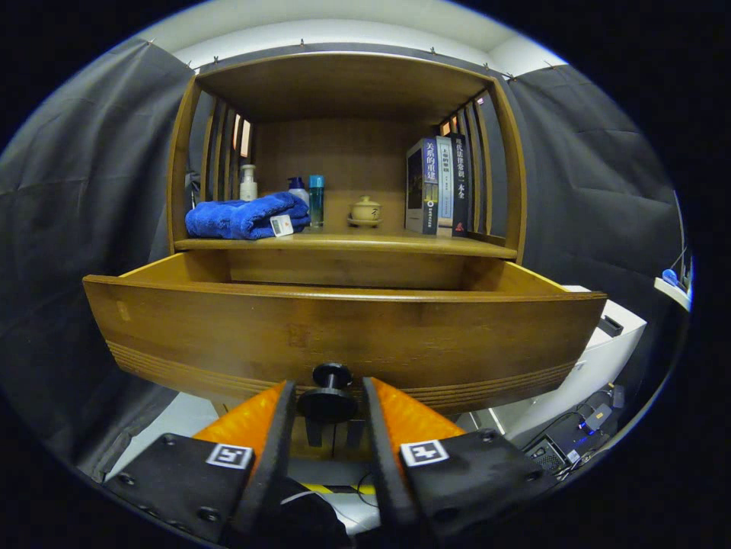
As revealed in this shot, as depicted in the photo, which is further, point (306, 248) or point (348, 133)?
point (348, 133)

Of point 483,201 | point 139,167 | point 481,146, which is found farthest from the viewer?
point 139,167

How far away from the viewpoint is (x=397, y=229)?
2.039ft

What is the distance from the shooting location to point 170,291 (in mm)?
140

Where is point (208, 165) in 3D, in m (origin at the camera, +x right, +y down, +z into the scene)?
(-0.304, -0.259, 0.383)

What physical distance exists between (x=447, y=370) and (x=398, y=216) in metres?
0.608

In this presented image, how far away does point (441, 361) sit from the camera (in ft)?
0.535

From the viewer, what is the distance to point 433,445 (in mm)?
64

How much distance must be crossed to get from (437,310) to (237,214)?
11.65 inches

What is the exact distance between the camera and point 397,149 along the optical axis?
644 millimetres

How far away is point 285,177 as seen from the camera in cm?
65.1

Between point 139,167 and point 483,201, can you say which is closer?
point 483,201

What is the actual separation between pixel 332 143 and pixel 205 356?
2.288 ft

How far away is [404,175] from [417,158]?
140 millimetres

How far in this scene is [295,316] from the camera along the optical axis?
0.149 m

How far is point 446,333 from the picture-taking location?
0.157 meters

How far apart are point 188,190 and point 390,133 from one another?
1025 mm

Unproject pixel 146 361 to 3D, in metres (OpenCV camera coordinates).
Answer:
(-0.205, 0.094, 0.154)

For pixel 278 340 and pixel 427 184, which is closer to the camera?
pixel 278 340

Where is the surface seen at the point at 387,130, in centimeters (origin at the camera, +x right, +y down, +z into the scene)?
(8.4, -48.7, 62.3)

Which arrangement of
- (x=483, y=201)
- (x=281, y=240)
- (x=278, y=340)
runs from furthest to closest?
(x=483, y=201)
(x=281, y=240)
(x=278, y=340)

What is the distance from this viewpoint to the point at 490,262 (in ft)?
1.293

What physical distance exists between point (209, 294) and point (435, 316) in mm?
149
